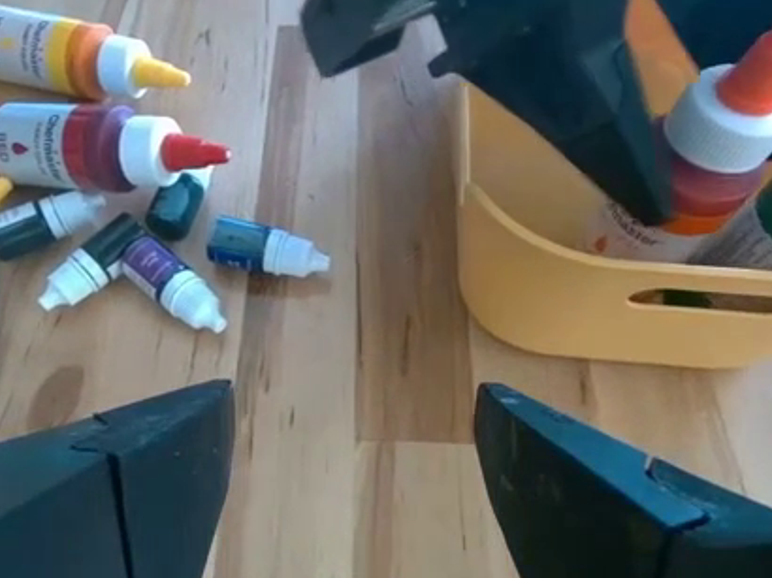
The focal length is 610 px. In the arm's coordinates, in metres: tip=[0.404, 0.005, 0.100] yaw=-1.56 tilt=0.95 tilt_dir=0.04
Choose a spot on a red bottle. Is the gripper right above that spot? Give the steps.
Red bottle: at (87, 147)
Spot straight below the gripper: (350, 545)
Offset right in the picture ~ -0.097 m
Offset up in the picture ~ 0.136 m
Picture right, in the arm's axes = (cos(yaw), sin(yaw)) = (cos(-1.56), sin(-1.56)) = (0.011, -1.000)
Picture up, in the arm's axes = (-sin(yaw), cos(yaw)) = (1.000, 0.011)
Move = offset right * picture right + offset up * picture up = -0.097 * (0.011, -1.000) + 0.136 * (1.000, 0.011) = (0.135, 0.098) m
Goal = tip + move = (0.404, 0.005) + (0.135, 0.098) = (0.539, 0.103) m
Distance to move = sqrt(0.135**2 + 0.098**2) = 0.167 m
Lined up (within 0.02 m)? 0.167 >= 0.02, so no
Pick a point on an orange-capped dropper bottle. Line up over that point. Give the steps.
Orange-capped dropper bottle: at (731, 121)
Spot straight below the gripper: (350, 545)
Offset right in the picture ~ 0.098 m
Offset up in the picture ~ 0.078 m
Picture right, in the arm's axes = (cos(yaw), sin(yaw)) = (cos(-1.56), sin(-1.56)) = (0.011, -1.000)
Picture up, in the arm's axes = (-sin(yaw), cos(yaw)) = (1.000, 0.011)
Move = offset right * picture right + offset up * picture up = 0.098 * (0.011, -1.000) + 0.078 * (1.000, 0.011) = (0.079, -0.097) m
Goal = tip + move = (0.404, 0.005) + (0.079, -0.097) = (0.483, -0.092) m
Distance to move = sqrt(0.079**2 + (-0.097)**2) = 0.125 m
Already lined up (within 0.02 m)? 0.125 >= 0.02, so no
